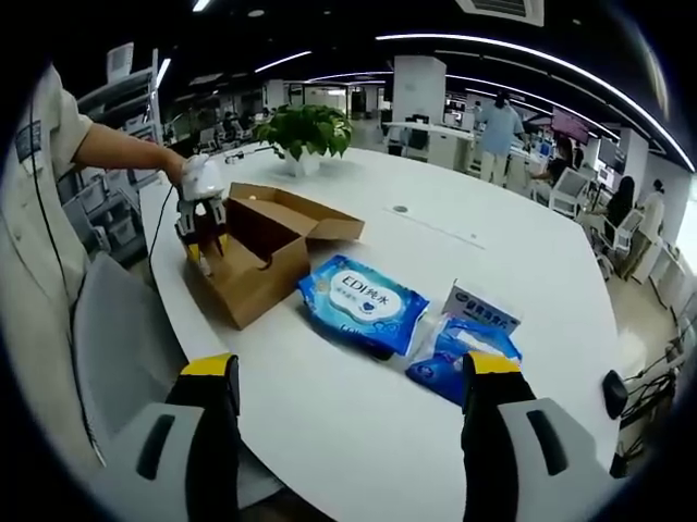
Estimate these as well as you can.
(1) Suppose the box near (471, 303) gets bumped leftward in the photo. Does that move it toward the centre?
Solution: yes
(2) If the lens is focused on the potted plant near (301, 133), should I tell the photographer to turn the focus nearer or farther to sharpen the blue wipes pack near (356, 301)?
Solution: nearer
